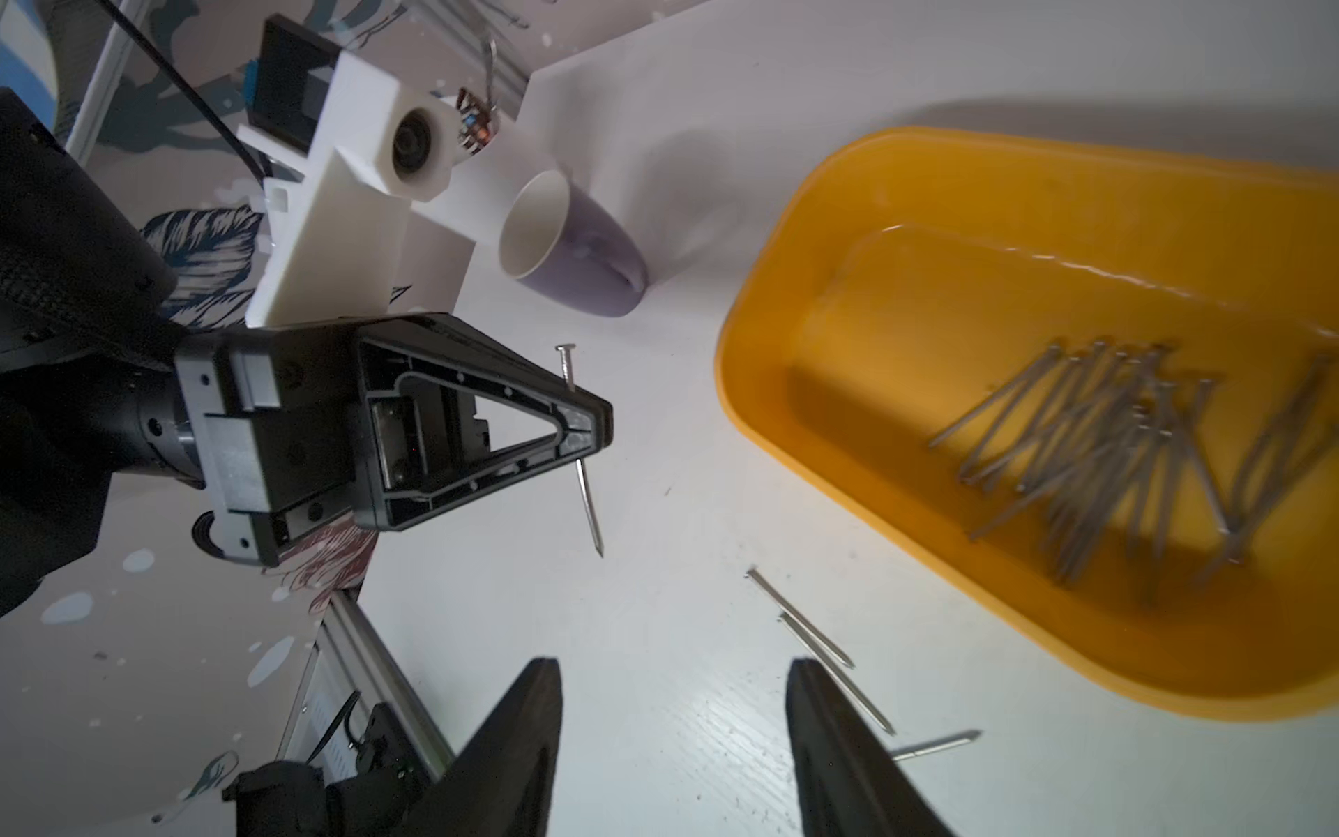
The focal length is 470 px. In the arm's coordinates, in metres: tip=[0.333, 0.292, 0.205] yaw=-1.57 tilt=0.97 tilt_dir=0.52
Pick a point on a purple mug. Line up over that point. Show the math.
Purple mug: pixel (569, 254)
Going straight down, the gripper lands at: (892, 626)
Offset right in the picture ≈ -0.158 m
Offset up in the picture ≈ 0.221 m
Picture right, in the arm's axes = (cos(yaw), sin(yaw)) = (cos(-1.57), sin(-1.57)) = (0.001, -1.000)
Picture up, in the arm's axes = (-sin(yaw), cos(yaw)) = (1.000, 0.001)
Move = offset right * picture right + offset up * picture up = -0.158 * (0.001, -1.000) + 0.221 * (1.000, 0.001) = (0.221, 0.158) m
Target = tip + move = (0.333, 0.292) + (0.221, 0.158) = (0.554, 0.450) m
Length of the move = sqrt(0.221^2 + 0.158^2) = 0.272 m
Already lined up (within 0.02 m)? 0.272 >= 0.02, so no
